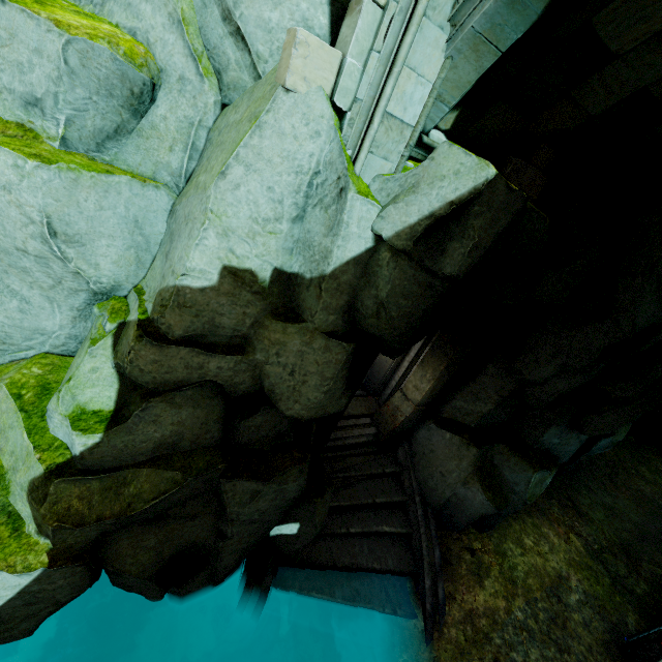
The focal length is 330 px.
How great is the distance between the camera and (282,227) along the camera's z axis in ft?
12.7

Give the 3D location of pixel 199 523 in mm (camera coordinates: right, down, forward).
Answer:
(-2012, 2944, 5051)

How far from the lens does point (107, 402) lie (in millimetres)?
4195

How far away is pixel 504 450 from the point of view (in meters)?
7.96

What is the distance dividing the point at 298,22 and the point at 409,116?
4.94ft

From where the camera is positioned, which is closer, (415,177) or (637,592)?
(415,177)

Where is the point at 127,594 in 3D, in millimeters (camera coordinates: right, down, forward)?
(-3780, 4896, 6156)

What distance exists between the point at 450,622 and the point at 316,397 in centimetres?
645

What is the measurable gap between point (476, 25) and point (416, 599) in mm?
9859

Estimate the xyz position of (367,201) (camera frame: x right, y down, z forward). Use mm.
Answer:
(404, -1429, 3645)

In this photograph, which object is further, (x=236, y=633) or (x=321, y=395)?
(x=236, y=633)

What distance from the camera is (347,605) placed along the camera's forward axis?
7.03 m

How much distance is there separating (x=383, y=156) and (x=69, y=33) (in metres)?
3.29

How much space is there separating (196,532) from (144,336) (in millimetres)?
3275

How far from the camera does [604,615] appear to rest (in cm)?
804

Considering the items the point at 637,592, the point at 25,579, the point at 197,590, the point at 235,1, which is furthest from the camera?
the point at 637,592

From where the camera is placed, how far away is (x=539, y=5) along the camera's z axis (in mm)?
2930

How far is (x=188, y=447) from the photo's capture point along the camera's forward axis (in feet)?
14.9

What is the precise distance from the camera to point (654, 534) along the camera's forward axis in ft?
35.2

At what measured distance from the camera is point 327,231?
385cm

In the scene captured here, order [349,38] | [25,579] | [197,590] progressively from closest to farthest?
[349,38]
[25,579]
[197,590]

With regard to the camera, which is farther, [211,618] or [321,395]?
[211,618]

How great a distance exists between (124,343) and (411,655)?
8.03 metres
